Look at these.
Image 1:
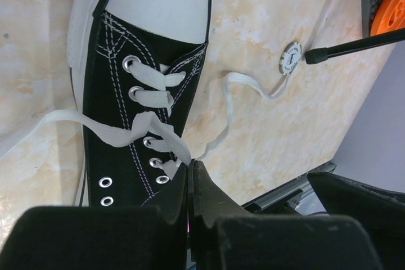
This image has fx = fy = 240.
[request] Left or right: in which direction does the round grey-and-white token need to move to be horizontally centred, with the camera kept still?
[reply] Left
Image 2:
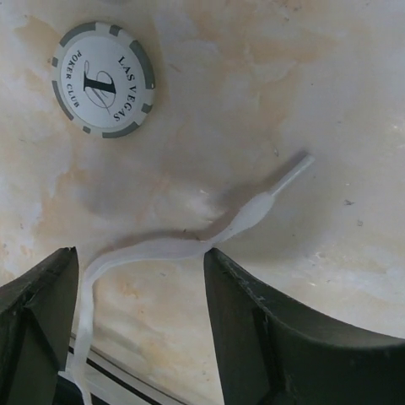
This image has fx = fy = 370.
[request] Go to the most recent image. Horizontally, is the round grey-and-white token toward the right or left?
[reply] Left
